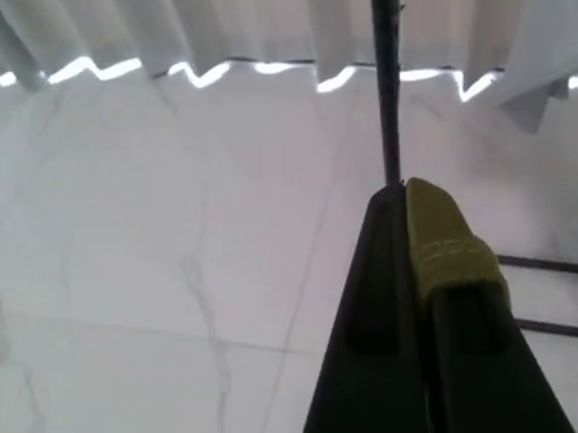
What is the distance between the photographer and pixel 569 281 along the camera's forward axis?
0.94m

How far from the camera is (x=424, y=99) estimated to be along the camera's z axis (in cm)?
134.0

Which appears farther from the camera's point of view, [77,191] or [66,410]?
[77,191]

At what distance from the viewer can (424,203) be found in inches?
3.27

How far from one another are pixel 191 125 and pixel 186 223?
1.094 ft

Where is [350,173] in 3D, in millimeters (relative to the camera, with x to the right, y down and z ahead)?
(153, -107, 1219)

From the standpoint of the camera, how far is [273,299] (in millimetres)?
1045

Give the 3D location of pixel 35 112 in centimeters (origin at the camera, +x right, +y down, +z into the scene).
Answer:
(-72.1, -30.3, 155.8)

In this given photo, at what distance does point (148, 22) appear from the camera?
57.30 inches

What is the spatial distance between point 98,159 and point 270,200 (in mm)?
501

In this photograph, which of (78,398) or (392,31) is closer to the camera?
(392,31)

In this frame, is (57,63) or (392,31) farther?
(57,63)

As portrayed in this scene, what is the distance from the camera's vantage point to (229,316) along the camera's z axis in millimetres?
1041

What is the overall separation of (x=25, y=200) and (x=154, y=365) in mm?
614

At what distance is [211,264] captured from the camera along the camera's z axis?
3.691 ft

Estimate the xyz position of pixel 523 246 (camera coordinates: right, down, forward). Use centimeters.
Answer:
(50.6, 6.5, 101.5)

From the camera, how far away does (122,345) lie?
3.447 ft

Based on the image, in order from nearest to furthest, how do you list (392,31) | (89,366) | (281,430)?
(392,31) < (281,430) < (89,366)

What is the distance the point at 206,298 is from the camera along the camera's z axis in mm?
1076

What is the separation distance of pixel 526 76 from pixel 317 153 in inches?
25.53

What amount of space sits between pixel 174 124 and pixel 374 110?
1.799 ft

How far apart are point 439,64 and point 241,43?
57.3 centimetres

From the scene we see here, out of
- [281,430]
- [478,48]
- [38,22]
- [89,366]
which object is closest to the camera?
[281,430]
